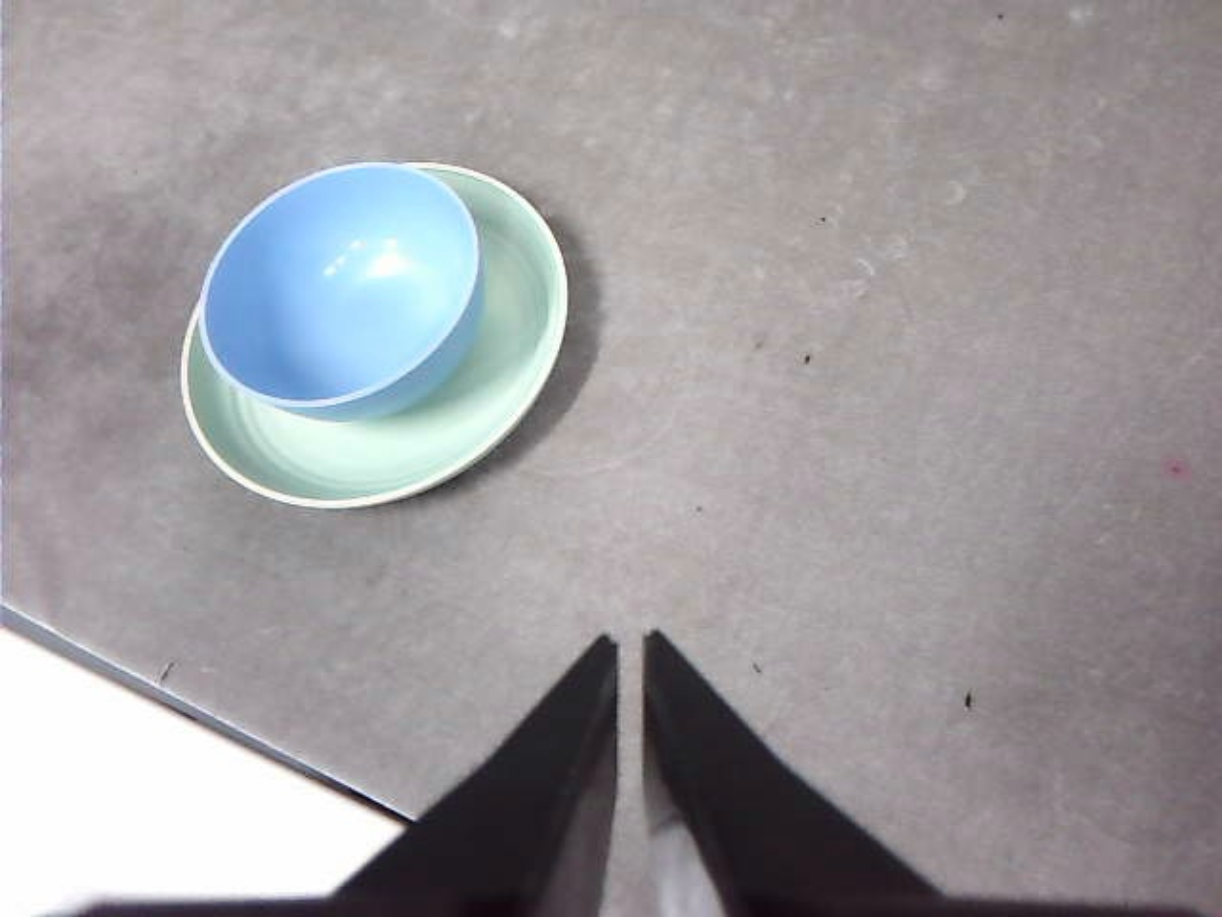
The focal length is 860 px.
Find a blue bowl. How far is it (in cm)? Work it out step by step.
Position in the image: (346, 291)
Opposite edges: (203, 292), (482, 292)
Size in the image = 482 - 203 = 279 px
Real size: about 13.4 cm
Depth = focal length * real size / size in the image = 860 * 13.4 / 279 = 41.3 cm
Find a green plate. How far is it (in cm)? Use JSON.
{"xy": [294, 459], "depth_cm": 43.1}
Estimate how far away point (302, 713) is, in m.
0.377
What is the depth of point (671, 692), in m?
0.101
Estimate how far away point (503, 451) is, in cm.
41.5
